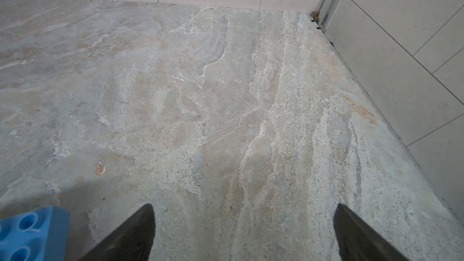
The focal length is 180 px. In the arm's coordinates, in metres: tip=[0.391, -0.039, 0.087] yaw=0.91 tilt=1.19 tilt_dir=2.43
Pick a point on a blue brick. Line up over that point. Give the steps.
Blue brick: pixel (28, 236)
Where the gripper would land: (230, 236)
Offset right in the picture ≈ -0.122 m
Offset up in the picture ≈ -0.009 m
Picture right, in the arm's axes = (cos(yaw), sin(yaw)) = (cos(0.91), sin(0.91)) = (0.614, 0.790)
Picture up, in the arm's axes = (-sin(yaw), cos(yaw)) = (-0.790, 0.614)
Move = offset right * picture right + offset up * picture up = -0.122 * (0.614, 0.790) + (-0.009) * (-0.790, 0.614) = (-0.068, -0.102) m
New position = tip + move = (0.391, -0.039) + (-0.068, -0.102) = (0.323, -0.141) m
Length of the move = sqrt((-0.068)^2 + (-0.102)^2) = 0.123 m
Lined up before the move (within 0.02 m)? 0.123 >= 0.02, so no
